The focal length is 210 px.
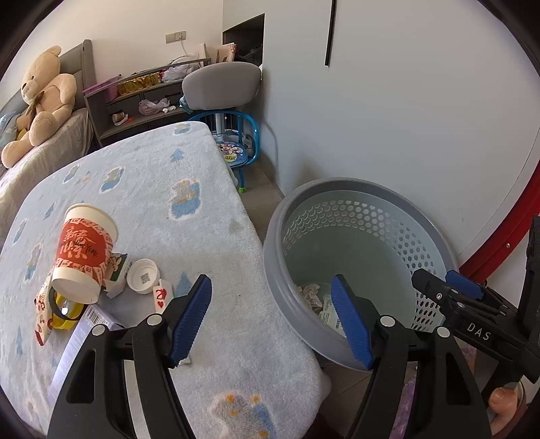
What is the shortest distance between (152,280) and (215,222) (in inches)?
4.24

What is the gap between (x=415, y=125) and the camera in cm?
27.6

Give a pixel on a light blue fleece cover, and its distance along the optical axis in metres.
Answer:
(152, 189), 0.296 metres

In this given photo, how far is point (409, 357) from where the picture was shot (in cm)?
5.9

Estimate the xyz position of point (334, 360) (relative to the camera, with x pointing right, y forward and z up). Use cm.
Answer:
(5.3, 14.2, -10.7)

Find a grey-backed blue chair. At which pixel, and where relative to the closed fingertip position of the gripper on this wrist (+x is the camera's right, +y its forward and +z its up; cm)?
(223, 88), offset (-20.6, 59.5, 64.8)

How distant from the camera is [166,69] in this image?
1.068 metres

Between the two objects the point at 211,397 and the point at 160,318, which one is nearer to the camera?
the point at 160,318

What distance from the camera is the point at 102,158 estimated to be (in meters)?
0.381

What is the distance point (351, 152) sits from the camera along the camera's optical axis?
0.472 meters

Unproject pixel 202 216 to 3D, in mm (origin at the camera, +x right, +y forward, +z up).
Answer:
(-90, 261, 18)

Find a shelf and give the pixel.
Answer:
[135,101]

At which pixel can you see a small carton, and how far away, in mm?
[118,267], 173 mm

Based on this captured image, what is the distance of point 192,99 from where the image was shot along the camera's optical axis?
2.440 ft

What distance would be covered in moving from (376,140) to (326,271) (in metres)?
0.306

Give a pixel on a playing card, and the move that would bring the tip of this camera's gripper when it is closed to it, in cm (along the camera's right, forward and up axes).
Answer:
(160, 295), offset (-10.7, 4.4, -2.9)

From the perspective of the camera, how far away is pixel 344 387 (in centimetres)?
46.2

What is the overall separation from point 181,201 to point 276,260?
7.04 inches

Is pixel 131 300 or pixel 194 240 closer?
pixel 131 300

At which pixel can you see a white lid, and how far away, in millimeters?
(142, 276), 198 millimeters

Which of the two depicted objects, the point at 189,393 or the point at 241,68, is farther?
the point at 241,68

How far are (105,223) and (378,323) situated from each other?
23.0 centimetres

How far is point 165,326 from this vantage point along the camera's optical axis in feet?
0.230
